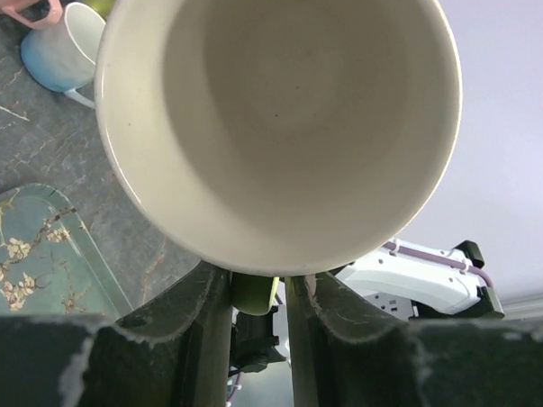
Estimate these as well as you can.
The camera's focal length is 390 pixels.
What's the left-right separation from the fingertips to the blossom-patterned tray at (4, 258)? 25.8 cm left.
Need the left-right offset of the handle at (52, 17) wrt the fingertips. Approximately 23.0 cm left.
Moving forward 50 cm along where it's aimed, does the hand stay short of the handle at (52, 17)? no
